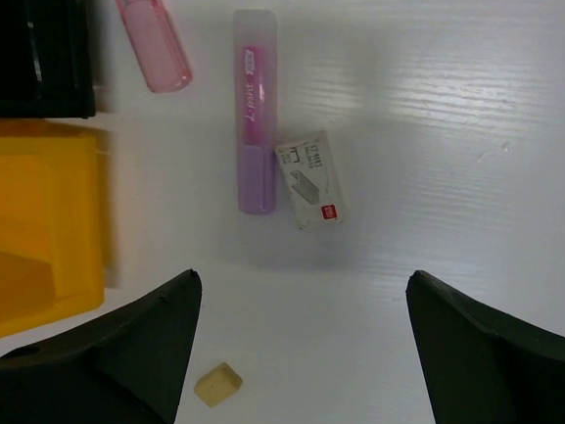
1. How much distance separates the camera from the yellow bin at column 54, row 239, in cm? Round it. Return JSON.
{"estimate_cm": 23}
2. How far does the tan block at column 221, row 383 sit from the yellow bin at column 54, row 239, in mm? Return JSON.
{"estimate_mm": 157}
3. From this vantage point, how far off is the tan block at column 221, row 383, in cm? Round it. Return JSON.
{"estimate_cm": 30}
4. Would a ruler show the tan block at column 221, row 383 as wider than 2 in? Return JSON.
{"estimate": false}
